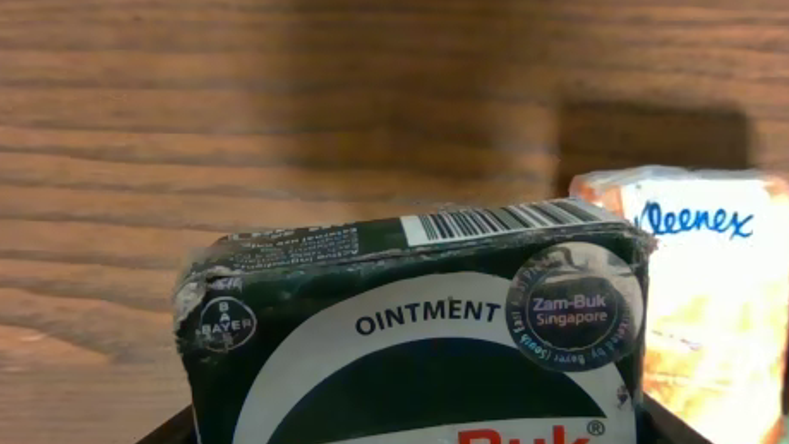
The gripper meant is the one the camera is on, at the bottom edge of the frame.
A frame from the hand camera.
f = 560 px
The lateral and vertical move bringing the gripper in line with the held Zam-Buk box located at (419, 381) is 2mm to the right and 25mm up.
